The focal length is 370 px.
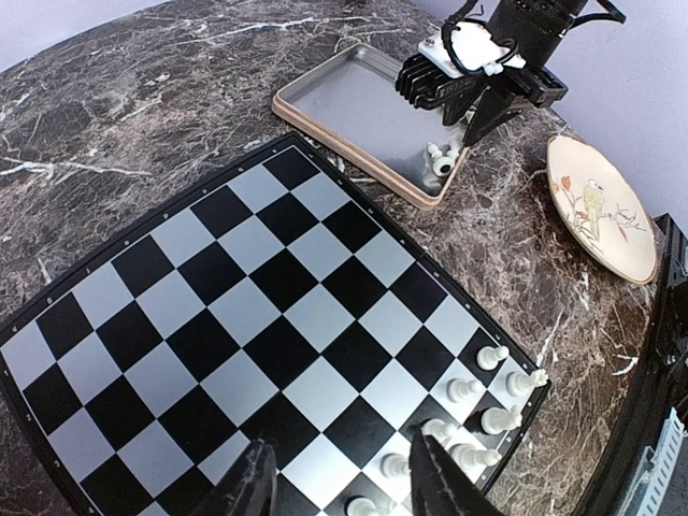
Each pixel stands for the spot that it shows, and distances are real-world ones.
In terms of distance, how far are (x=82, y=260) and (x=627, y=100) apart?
69.3 cm

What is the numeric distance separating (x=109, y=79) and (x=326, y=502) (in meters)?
0.400

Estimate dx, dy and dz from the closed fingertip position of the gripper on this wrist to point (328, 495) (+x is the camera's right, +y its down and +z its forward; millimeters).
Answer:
(-6, 73, 79)

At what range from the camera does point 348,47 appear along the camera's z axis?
0.364m

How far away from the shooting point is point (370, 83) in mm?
362

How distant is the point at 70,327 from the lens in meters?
0.177

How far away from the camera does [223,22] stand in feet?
1.208

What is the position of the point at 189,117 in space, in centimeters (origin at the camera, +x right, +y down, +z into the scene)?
(-12.5, -12.3, 28.7)

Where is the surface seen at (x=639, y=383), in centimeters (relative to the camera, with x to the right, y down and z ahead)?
(31.1, 12.6, 27.2)

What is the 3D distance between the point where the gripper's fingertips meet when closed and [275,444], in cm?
10.3

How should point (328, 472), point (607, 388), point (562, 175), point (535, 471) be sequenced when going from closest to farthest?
point (328, 472)
point (535, 471)
point (607, 388)
point (562, 175)

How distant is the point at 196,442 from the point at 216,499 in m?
0.126

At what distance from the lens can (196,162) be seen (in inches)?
10.55

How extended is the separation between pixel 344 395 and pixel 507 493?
0.480 ft

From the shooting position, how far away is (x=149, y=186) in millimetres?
249

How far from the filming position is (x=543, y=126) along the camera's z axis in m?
0.423

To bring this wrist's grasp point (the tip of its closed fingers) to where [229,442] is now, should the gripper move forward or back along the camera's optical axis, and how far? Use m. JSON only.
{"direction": "forward", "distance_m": 0.081}

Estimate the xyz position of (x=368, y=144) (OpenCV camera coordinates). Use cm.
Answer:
(3.0, -10.2, 31.6)

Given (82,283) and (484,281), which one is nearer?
(82,283)

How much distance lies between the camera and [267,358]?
0.199m

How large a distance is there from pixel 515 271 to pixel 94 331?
31.7cm

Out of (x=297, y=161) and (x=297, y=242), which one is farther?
(x=297, y=161)

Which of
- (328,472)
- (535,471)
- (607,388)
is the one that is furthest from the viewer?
(607,388)

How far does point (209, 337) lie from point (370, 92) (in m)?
0.288

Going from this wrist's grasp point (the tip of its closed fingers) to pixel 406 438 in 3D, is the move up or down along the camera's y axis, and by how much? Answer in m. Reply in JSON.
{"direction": "down", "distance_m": 0.050}

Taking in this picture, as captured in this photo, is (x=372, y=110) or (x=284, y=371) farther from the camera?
(x=372, y=110)

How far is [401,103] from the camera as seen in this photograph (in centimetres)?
35.8
